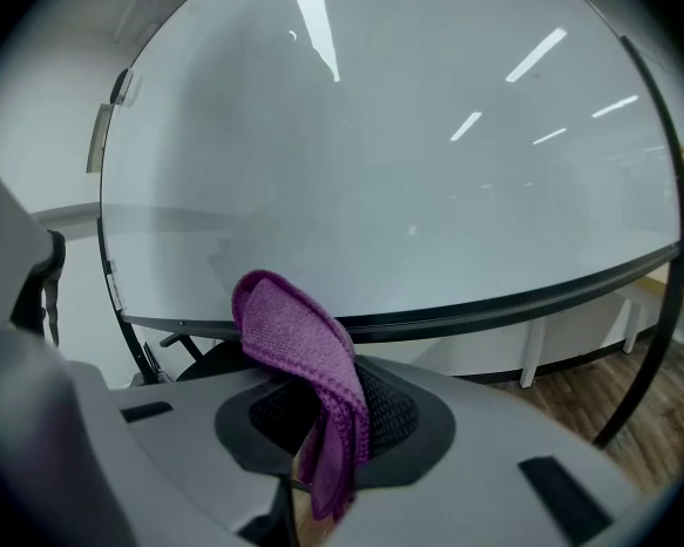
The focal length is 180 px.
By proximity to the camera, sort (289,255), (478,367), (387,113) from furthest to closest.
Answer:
(478,367) > (289,255) > (387,113)

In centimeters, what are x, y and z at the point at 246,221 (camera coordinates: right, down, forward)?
(-24.3, -13.3, 40.9)

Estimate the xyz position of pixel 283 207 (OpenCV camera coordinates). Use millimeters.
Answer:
(-133, -150, 374)

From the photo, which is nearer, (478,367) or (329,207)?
(329,207)

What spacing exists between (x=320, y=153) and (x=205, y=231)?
0.423 meters

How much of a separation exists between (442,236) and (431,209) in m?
0.057

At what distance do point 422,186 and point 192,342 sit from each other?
120.8cm

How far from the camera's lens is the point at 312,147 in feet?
1.056

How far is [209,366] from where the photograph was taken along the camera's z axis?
2.329 feet

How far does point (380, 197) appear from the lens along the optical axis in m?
0.324

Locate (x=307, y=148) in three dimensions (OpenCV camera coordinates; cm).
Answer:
(-7.2, -26.6, 32.4)

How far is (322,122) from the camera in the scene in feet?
0.992

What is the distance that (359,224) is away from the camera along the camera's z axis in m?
0.350

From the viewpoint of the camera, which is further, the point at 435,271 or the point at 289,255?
the point at 289,255

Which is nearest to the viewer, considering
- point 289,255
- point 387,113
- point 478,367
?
point 387,113

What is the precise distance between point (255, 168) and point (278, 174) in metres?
0.075

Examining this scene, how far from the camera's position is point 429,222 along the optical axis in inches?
12.38

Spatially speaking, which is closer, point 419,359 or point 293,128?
point 293,128

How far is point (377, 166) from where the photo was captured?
30.6 cm

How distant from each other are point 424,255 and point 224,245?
0.524 metres

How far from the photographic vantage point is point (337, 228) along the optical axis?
1.191 ft

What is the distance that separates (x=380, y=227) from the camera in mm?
341

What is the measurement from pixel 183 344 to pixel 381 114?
4.032 ft
